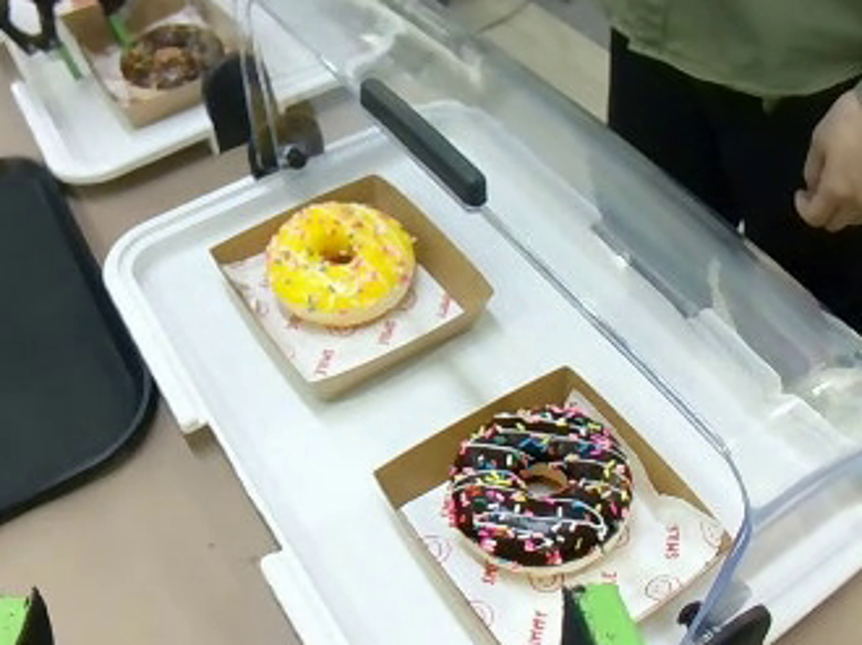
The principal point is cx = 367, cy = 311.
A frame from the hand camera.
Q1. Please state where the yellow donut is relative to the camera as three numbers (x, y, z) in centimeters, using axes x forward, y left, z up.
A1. 60.5, 1.7, 3.3

